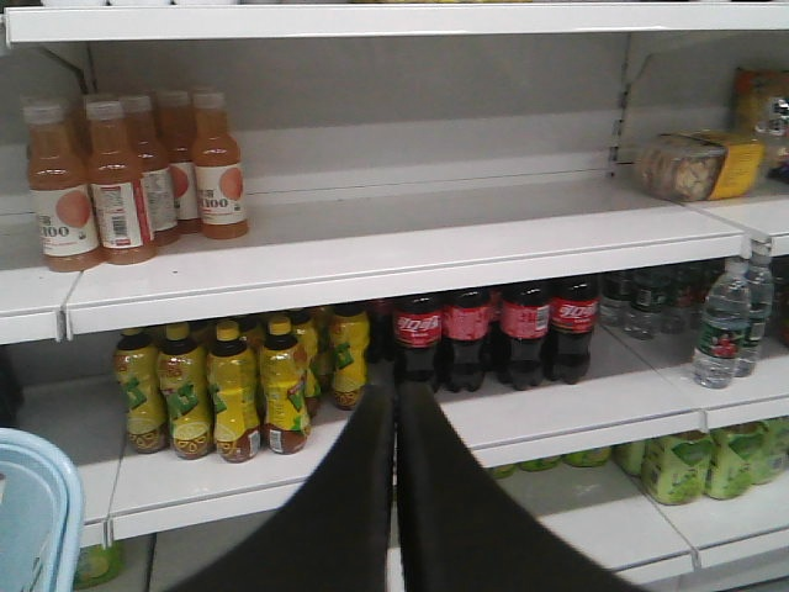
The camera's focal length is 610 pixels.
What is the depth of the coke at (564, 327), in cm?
100.2
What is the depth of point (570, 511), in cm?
111.1
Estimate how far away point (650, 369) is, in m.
1.083
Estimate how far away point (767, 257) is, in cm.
86.9
